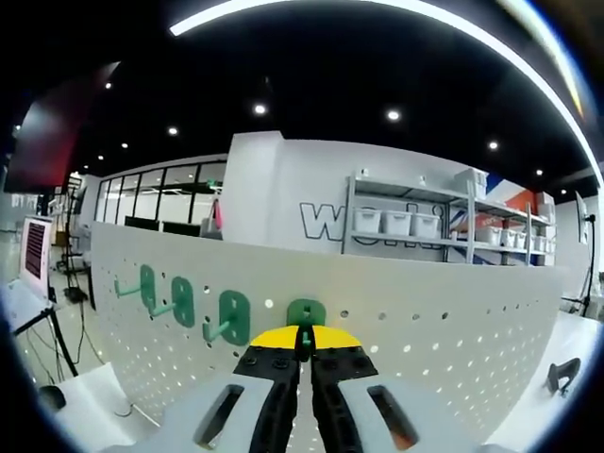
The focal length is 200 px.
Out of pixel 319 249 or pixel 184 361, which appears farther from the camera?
pixel 319 249

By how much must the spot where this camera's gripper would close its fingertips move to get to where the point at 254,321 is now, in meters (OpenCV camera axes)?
(-0.047, 0.007, 0.001)

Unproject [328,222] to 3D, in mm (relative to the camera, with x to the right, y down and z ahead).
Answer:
(301, -147, 2543)

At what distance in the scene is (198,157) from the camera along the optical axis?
11.276ft

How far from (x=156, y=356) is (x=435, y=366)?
0.276 meters

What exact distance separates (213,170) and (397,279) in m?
3.836

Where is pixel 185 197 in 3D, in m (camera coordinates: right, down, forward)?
(-2.344, -0.705, 3.357)

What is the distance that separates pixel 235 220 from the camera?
96.17 inches

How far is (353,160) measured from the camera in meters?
2.552

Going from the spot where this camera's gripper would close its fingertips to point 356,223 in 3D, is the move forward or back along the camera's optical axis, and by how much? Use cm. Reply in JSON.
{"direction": "forward", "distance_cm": 185.4}

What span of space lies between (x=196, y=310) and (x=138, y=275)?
0.087 meters

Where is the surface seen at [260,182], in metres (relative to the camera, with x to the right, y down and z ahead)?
(-0.562, -0.647, 2.428)

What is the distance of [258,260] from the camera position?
13.0 cm

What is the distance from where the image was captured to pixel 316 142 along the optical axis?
8.659 feet

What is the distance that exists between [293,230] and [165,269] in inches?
96.61

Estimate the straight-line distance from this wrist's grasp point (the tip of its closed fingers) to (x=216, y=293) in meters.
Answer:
0.078

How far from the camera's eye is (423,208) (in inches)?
94.28

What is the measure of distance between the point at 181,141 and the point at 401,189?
12.962ft

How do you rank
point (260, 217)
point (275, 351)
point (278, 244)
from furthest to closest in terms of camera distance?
point (278, 244) > point (260, 217) > point (275, 351)

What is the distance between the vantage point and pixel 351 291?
0.121 meters

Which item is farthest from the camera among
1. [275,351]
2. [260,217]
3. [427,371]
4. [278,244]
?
[278,244]

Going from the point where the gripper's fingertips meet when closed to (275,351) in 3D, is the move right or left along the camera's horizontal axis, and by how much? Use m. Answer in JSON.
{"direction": "left", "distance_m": 0.025}

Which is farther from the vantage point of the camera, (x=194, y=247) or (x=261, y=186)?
(x=261, y=186)

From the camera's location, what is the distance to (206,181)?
3.313 meters

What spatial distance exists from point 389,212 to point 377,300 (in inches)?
78.22

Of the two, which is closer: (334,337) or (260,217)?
(334,337)

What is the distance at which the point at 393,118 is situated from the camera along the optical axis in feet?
6.247
